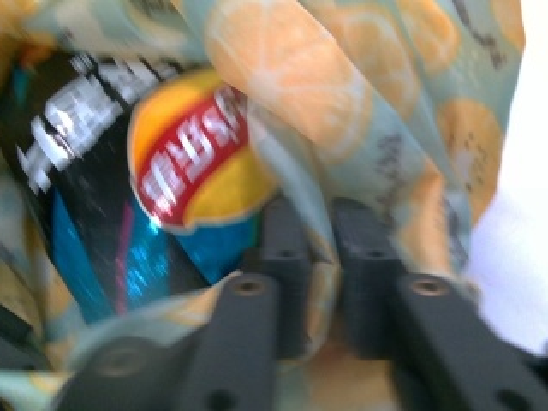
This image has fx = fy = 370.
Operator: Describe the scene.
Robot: A black and blue Lay's bag sits among folds of light blue-green fabric printed with orange slices. Dark gripper fingers reach in from the bottom, close to the fabric. A plain white surface shows at the right, and the image is somewhat blurry.
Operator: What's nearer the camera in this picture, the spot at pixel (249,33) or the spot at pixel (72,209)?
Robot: spot at pixel (249,33)
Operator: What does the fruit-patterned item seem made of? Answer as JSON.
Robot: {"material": "fabric"}
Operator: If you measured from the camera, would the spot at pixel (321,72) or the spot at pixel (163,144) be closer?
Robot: spot at pixel (321,72)
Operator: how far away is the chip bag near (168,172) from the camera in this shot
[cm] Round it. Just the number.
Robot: 11
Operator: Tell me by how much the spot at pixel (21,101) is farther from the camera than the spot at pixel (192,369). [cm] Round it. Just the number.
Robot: 8
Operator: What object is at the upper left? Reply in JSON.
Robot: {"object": "Lay's chip bag"}
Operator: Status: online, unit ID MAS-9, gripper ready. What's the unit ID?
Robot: MAS-9
